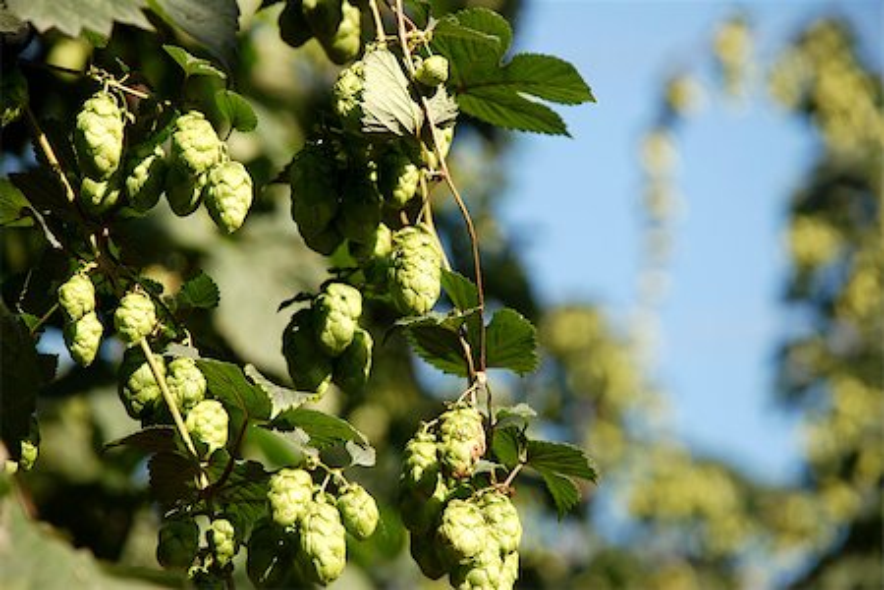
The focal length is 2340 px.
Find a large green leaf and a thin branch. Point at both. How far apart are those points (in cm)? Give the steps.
Large green leaf: at (505, 79), depth ~ 107.4 cm
Thin branch: at (171, 404), depth ~ 97.3 cm
Offset in the image plane ~ 20.2 cm
Depth offset = 107.4 - 97.3 = 10.1 cm
Total distance = sqrt(offset in the image plane**2 + depth offset**2) = sqrt(20.2**2 + 10.1**2) = 22.6 cm
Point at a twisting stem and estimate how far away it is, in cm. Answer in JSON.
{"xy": [472, 244], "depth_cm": 102.5}
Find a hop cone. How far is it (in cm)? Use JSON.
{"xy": [415, 272], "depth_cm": 100.4}
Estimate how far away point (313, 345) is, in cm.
103.7
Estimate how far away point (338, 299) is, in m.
1.026
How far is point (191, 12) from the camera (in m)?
0.960
